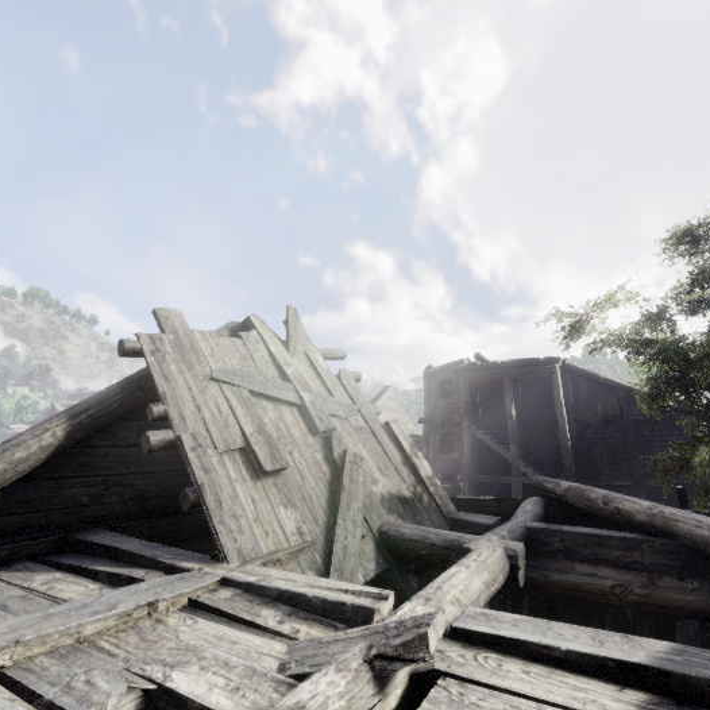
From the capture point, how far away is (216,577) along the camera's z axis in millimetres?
4013

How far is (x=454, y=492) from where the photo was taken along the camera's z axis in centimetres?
2570

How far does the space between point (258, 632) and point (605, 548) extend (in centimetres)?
486

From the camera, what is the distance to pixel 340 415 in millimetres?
7064

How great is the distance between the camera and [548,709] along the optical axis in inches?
85.5

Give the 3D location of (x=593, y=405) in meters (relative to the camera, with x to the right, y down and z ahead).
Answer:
(11.81, 2.56, 20.71)

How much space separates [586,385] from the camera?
69.2ft

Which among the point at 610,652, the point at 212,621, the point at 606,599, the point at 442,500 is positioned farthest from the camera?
the point at 442,500

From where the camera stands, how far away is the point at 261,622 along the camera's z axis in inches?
130

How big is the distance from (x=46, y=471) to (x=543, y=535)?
6.47 m

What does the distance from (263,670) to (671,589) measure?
5351 mm

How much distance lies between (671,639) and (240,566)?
763cm

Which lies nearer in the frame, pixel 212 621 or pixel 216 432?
pixel 212 621

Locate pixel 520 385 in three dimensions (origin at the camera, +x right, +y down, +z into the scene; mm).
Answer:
(8955, 1701, 22767)

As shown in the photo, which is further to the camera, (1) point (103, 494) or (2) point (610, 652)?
(1) point (103, 494)

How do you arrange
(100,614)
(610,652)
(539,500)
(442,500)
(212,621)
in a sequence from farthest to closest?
(539,500) → (442,500) → (212,621) → (100,614) → (610,652)

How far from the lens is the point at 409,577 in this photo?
558cm

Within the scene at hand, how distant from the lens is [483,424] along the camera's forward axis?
2269 cm

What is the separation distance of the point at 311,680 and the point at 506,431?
72.8 feet

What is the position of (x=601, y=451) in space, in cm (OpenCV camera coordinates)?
(1177, 465, 2004)

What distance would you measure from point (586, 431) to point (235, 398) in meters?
19.8

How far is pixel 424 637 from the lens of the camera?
7.75 feet

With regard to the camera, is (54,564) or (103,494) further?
(103,494)
